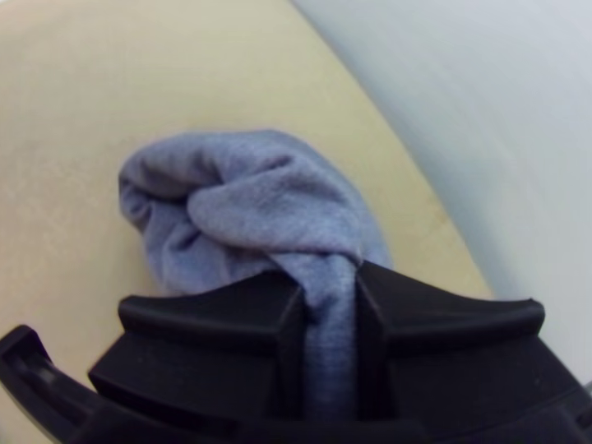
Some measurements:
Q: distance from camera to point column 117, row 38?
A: About 23.5 centimetres.
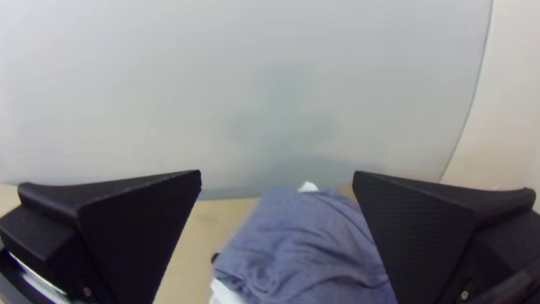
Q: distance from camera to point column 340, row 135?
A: About 43.8 centimetres.
